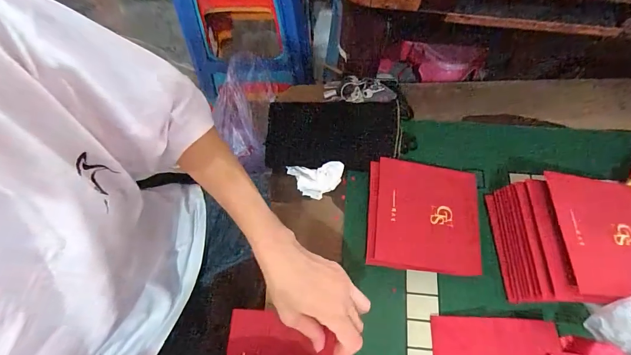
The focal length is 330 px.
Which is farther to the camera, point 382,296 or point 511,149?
point 511,149

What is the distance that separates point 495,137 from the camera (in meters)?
0.511

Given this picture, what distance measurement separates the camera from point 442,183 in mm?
456

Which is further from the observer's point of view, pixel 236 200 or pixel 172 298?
pixel 172 298

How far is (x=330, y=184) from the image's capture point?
1.542 ft

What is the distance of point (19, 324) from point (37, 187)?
112 mm

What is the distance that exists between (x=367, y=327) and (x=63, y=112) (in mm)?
380

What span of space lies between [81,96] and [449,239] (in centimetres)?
42.9

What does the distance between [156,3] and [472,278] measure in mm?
1424

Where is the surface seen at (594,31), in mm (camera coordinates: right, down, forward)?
(345, -181, 413)

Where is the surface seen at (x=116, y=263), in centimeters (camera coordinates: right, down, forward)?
(-21.9, 9.4, 36.8)

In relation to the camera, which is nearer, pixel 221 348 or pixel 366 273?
pixel 366 273

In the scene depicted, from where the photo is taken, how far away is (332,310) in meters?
0.321

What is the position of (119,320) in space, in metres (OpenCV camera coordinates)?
(-0.253, 0.185, 0.431)

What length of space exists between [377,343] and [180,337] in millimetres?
296

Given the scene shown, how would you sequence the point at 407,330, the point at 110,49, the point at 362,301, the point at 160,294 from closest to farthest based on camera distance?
the point at 110,49 < the point at 362,301 < the point at 407,330 < the point at 160,294

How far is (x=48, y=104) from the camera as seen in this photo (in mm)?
261

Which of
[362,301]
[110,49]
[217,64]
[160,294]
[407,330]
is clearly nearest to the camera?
[110,49]

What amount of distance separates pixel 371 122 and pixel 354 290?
25.5cm

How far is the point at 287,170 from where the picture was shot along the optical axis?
1.594ft

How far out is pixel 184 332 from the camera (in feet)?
1.657

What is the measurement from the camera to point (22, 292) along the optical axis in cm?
26.3

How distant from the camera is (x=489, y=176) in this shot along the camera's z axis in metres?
0.489
